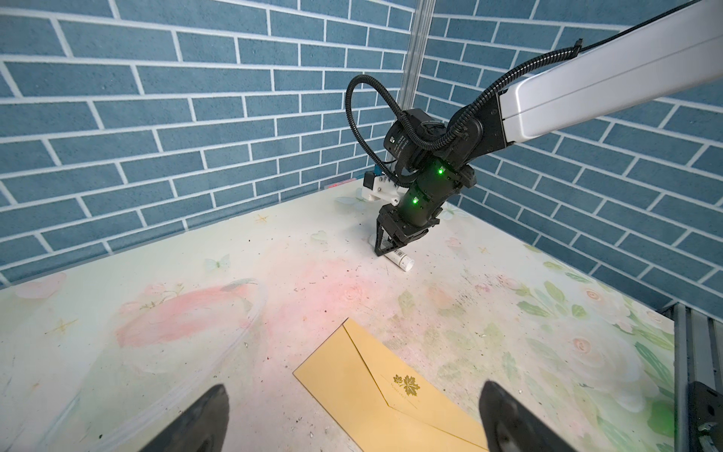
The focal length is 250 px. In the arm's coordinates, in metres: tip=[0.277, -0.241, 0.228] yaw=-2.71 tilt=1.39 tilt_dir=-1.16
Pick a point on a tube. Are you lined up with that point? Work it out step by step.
Tube: pixel (398, 259)
Going straight down, the gripper lands: below the image
Gap right in the image ≈ 0.123 m
Gap up in the image ≈ 0.334 m
Image right, in the arm's axes = (cos(yaw), sin(yaw)) = (cos(-2.71), sin(-2.71)) = (-0.908, -0.418)
Image up, in the arm's axes = (-sin(yaw), cos(yaw)) = (0.418, -0.908)
Move = gap right × image right + gap up × image up = 0.123 × (-0.908, -0.418) + 0.334 × (0.418, -0.908) = (0.028, -0.355) m
Goal = tip + move = (0.277, -0.241) + (0.028, -0.355) = (0.305, -0.596) m
Length of the move = √(0.028² + (-0.355)²) = 0.356 m
Lined up (within 0.02 m)? 0.356 ≥ 0.02, so no
